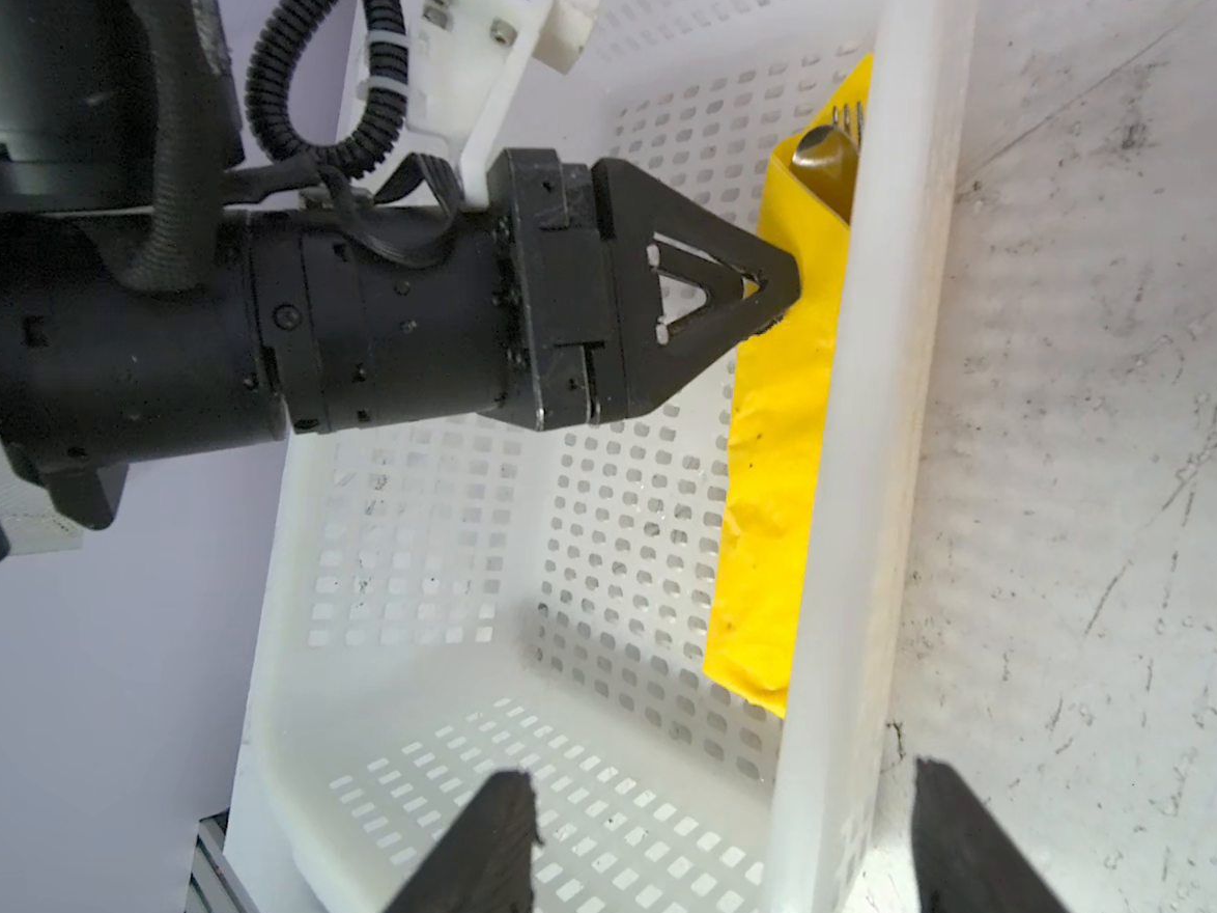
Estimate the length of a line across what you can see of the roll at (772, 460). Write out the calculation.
Real size ≈ 18.5 cm
Edge pixels: (742, 697), (817, 118)
Apparent size = √((817 - 742)² + (697 - 118)²) = 584 px
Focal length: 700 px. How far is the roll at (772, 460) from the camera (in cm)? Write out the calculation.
Depth = focal length × real size / apparent size = 700 × 18.5 / 584 = 22.2 cm
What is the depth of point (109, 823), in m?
0.557
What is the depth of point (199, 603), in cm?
58.7
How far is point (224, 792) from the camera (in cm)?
61.4
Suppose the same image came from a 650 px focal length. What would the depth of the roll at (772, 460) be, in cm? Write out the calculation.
Depth = focal length × real size / apparent size = 650 × 18.5 / 584 = 20.6 cm
